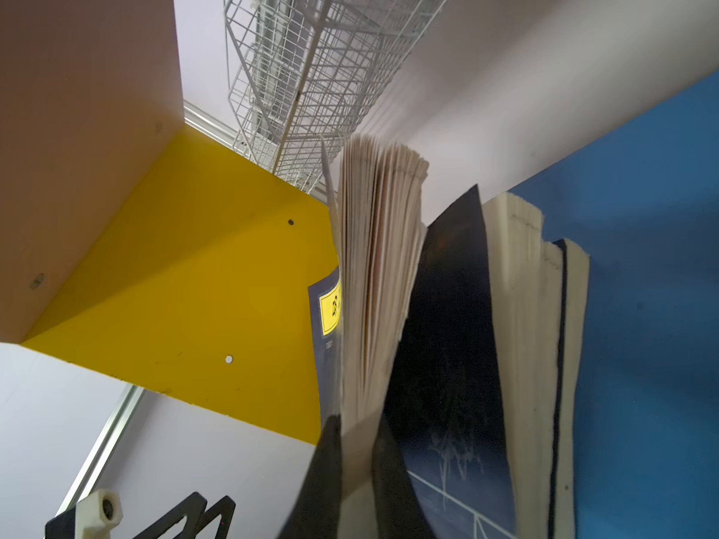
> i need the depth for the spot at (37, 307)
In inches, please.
7.5
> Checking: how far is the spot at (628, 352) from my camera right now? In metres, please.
0.124
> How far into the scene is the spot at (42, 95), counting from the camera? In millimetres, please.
128
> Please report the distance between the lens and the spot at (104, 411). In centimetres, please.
53.6
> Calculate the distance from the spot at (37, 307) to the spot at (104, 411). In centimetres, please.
47.5
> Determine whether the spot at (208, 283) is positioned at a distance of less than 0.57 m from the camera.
Yes
